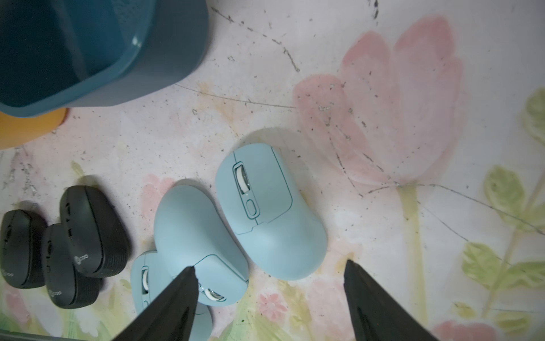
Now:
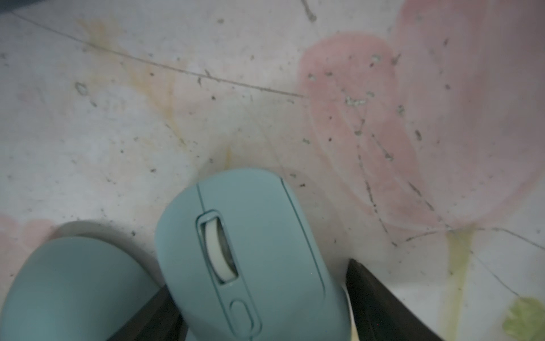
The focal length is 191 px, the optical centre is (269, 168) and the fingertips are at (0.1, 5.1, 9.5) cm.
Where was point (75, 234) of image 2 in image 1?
[183, 186]
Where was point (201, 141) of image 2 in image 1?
[246, 134]
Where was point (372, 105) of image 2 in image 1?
[333, 109]
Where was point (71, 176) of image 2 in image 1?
[185, 154]
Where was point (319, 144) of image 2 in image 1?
[306, 132]
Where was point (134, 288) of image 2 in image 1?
[209, 212]
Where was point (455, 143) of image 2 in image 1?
[388, 127]
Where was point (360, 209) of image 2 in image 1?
[335, 171]
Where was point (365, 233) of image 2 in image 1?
[340, 187]
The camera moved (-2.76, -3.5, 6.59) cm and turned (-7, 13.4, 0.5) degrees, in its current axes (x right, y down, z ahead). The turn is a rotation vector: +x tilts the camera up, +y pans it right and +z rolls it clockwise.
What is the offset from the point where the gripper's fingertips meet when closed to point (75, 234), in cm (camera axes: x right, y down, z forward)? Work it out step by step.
In image 1: (183, 186)
Lens distortion: small
Without the rotation = (183, 186) rotated by (7, -13.4, -0.5) degrees = (122, 165)
Parallax in y = 165 − 234 = -69 px
Pixels from centre = 165 − 168 = -3 px
Depth = (focal length × move down − pixels from centre × move ahead) / parallax = (191 × (-3.5) − (-3) × 6.59) / (-69) = (-668.5 − (-19.77)) / (-69) = -648.73 / (-69) = 9.4 cm
Right of the camera ≈ -9.5 cm
Down from the camera ≈ 3.0 cm
Offset = (right, down, depth) − fingertips = (-9.5, 3.0, 9.4) − (0.1, 5.1, 9.5) = (-9.6, -2.1, -0.1) cm
Between the fingers? no
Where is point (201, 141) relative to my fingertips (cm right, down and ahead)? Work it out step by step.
In image 1: (246, 134)
Lens distortion: small
Without the rotation = (246, 134) rotated by (7, -13.4, -0.5) degrees = (196, 107)
Parallax in y = 107 − 141 = -34 px
Pixels from centre = 107 − 168 = -61 px
Depth = (focal length × move down − pixels from centre × move ahead) / parallax = (191 × (-3.5) − (-61) × 6.59) / (-34) = (-668.5 − (-401.99)) / (-34) = -266.51 / (-34) = 7.8 cm
Right of the camera = (x − centre x) × depth / focal length = (201 − 269) × 7.8 / 191 = -2.8 cm
Down from the camera = (y − centre y) × depth / focal length = (141 − 168) × 7.8 / 191 = -1.1 cm
Offset = (right, down, depth) − fingertips = (-2.8, -1.1, 7.8) − (0.1, 5.1, 9.5) = (-2.9, -6.2, -1.7) cm
Between the fingers? no
